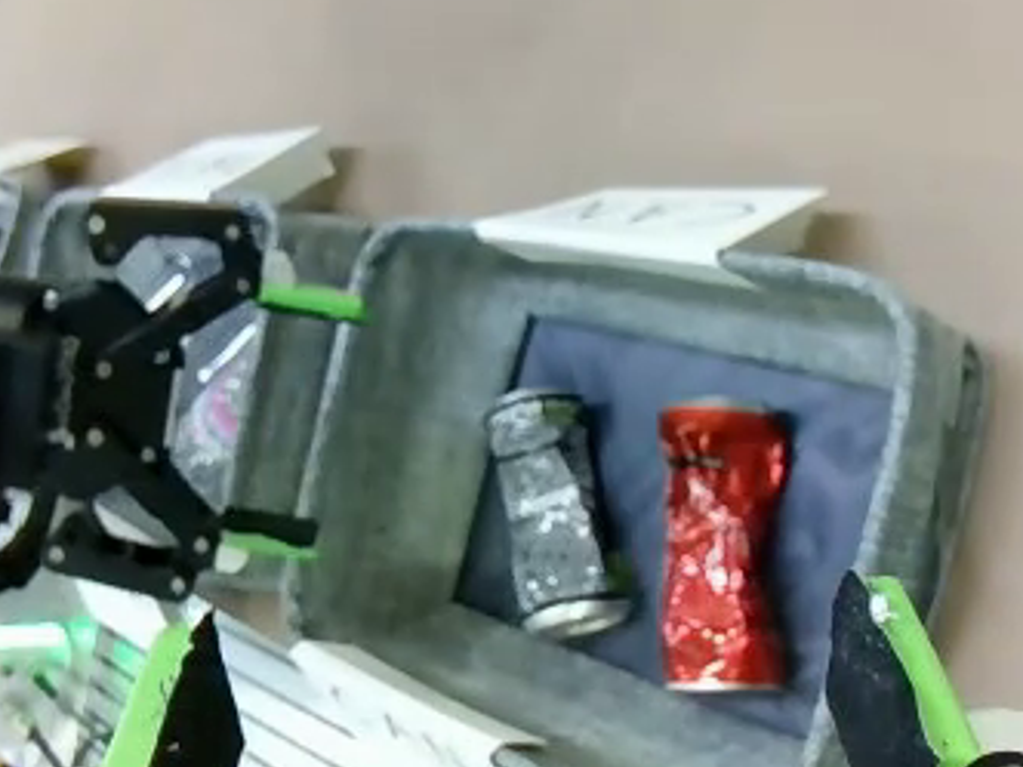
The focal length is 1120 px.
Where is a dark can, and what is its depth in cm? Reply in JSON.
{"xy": [540, 451], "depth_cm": 54.7}
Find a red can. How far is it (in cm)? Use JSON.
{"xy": [725, 451], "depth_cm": 48.3}
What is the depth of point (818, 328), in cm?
48.5
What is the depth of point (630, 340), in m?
0.559
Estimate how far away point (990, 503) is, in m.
0.433
